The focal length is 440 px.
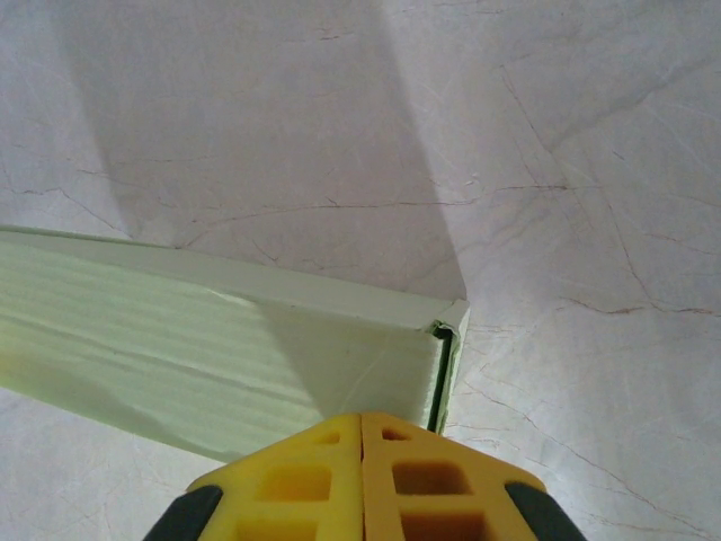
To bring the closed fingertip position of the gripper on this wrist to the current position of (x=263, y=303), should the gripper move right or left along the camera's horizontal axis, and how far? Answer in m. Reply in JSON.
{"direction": "left", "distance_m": 0.022}

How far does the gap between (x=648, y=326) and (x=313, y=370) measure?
0.466 ft

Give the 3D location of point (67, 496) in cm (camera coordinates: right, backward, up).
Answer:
(-15.8, -24.1, -12.3)

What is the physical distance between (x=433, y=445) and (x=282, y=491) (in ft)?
0.09

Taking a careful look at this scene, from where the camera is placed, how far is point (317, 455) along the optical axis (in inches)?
2.84

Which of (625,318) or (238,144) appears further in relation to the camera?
(238,144)

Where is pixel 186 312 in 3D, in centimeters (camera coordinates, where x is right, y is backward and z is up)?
(-4.0, -10.4, -1.0)

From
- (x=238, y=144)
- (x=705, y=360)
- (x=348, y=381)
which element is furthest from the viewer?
(x=238, y=144)

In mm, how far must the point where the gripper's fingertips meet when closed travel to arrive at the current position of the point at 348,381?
12

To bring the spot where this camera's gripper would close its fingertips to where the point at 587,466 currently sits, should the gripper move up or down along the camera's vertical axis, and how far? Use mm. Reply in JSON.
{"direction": "down", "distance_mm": 42}

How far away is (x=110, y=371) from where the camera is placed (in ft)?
0.36

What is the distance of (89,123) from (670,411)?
31.0cm

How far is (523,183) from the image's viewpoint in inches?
7.20

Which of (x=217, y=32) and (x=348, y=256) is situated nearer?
(x=348, y=256)

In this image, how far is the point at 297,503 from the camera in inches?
2.32

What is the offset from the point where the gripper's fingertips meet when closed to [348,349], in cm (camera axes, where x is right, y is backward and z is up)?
(-0.3, -0.1, 1.9)

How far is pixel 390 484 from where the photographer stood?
64 mm

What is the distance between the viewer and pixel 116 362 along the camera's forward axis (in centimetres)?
11.0

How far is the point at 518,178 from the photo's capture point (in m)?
0.18

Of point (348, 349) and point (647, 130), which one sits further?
point (647, 130)

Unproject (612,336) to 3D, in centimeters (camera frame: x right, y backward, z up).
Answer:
(10.1, -17.2, -2.5)

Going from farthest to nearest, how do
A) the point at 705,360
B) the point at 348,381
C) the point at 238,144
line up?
the point at 238,144 > the point at 705,360 > the point at 348,381

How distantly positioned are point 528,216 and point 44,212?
10.20 inches

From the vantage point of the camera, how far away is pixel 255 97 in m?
0.22

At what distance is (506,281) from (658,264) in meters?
0.06

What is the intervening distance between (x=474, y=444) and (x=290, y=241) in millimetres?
121

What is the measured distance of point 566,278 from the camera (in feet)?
0.58
